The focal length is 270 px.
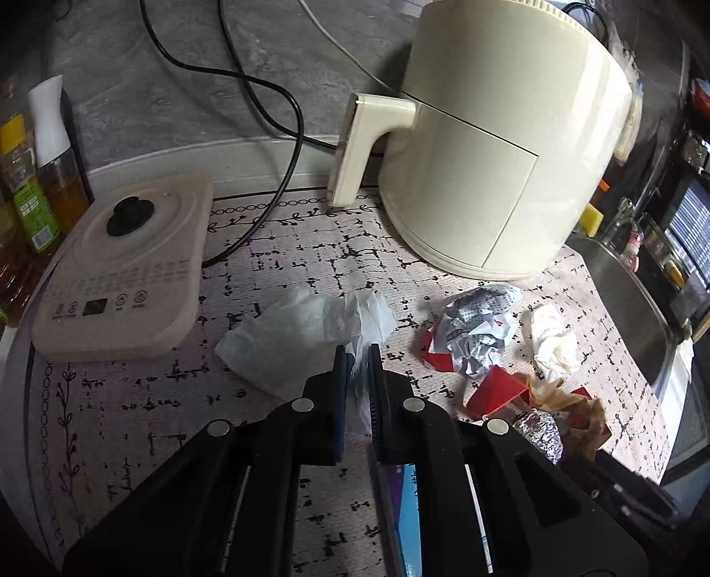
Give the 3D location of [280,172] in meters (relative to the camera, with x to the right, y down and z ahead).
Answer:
(-0.097, -0.144, 0.324)

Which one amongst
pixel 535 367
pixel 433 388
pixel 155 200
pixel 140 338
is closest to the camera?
pixel 140 338

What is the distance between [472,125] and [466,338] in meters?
0.143

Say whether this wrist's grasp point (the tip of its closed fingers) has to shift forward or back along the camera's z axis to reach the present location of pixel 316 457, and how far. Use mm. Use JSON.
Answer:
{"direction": "back", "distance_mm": 68}

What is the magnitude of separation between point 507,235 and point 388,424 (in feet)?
0.615

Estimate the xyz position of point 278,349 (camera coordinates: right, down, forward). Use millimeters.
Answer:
(-49, 41, 167)

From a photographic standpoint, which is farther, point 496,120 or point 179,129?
point 179,129

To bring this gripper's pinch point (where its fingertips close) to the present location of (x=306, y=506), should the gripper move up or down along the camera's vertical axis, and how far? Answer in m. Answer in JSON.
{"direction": "down", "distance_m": 0.083}

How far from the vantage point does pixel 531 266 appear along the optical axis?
229mm

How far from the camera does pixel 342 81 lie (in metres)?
0.270

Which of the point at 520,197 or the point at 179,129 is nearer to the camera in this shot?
the point at 520,197

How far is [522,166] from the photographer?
0.153 m

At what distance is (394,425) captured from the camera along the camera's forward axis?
0.071m

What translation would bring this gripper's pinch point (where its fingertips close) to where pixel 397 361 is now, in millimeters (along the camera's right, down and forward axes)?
(29, 18, 49)

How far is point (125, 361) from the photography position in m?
0.137

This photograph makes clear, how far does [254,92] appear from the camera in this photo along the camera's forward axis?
0.243 m

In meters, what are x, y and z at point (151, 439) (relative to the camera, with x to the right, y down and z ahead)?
(-0.123, 0.093, 0.111)

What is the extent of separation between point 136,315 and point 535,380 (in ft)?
0.988

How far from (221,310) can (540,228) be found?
26.4cm

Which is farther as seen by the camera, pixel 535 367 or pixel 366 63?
pixel 366 63

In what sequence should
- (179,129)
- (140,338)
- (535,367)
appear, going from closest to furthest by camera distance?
(140,338)
(535,367)
(179,129)

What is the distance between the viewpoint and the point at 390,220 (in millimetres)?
290

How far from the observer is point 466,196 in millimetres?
187

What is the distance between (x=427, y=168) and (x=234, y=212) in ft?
0.652

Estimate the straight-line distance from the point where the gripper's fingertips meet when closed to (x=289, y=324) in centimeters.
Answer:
6.6

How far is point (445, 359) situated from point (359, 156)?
0.176 meters

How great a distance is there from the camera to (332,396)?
0.083 meters
